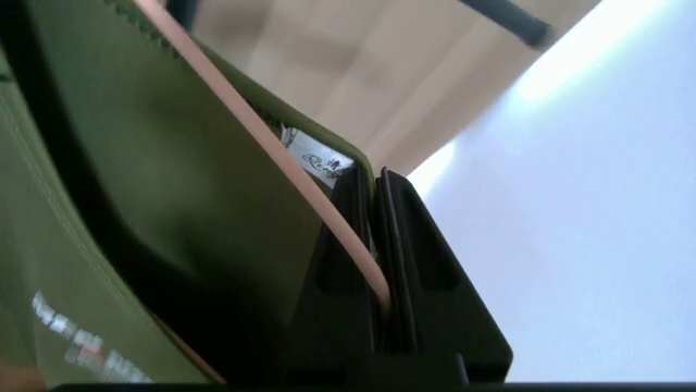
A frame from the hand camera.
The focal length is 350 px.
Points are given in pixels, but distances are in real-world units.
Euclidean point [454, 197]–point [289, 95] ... 50.0 centimeters.
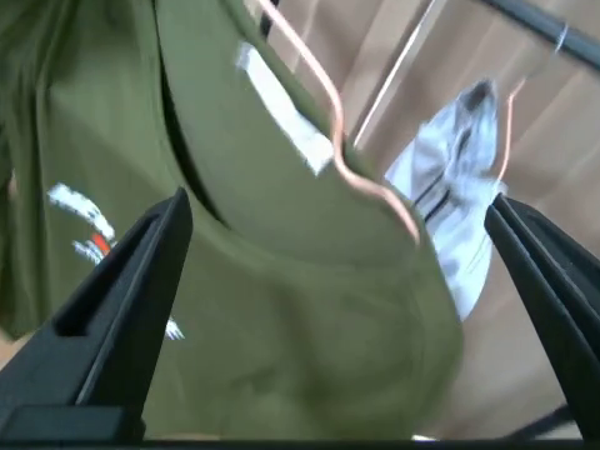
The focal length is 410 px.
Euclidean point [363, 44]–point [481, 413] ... 95.5 centimeters.
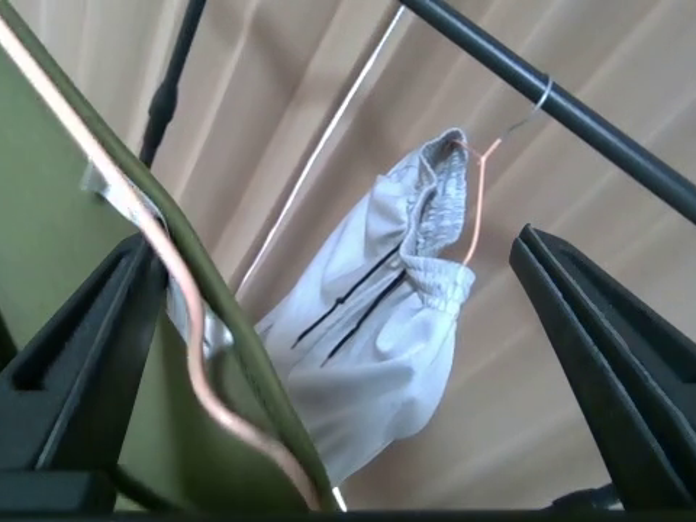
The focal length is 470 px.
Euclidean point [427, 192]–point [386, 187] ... 5.7 centimeters.
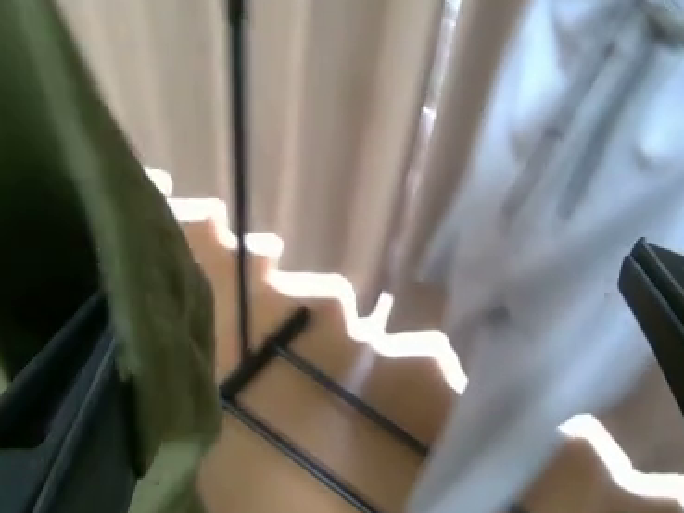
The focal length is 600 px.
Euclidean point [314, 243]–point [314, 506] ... 51.0 centimeters.
